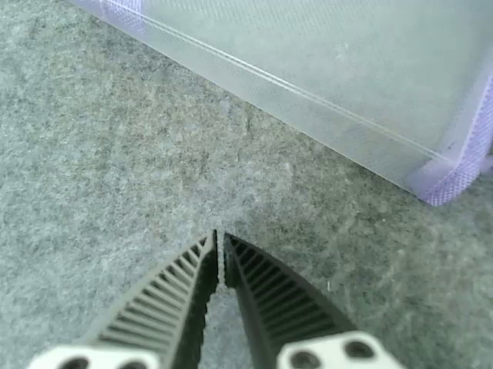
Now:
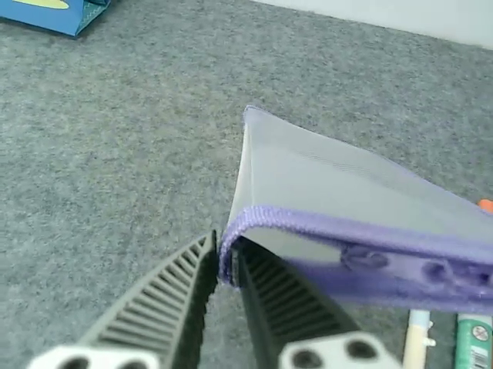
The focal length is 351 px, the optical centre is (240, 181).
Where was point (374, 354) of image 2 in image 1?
on the gripper
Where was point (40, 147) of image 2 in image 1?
out of view
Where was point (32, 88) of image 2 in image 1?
out of view
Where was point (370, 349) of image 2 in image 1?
on the gripper
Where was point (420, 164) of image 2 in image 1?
out of view
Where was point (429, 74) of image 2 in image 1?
out of view
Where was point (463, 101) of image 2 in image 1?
out of view
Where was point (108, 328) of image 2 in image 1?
on the gripper
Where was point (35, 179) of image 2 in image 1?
out of view
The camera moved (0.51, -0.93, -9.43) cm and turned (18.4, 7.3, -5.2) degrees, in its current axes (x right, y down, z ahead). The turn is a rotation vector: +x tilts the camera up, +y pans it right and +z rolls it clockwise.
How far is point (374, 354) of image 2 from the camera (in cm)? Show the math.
Same point in image 1: it moves with the camera, so can't triangulate
Depth by eye ≈ 7.2 cm
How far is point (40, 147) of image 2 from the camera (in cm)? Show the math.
Same point in image 1: out of view, so can't triangulate
Depth by eye ≈ 23.0 cm
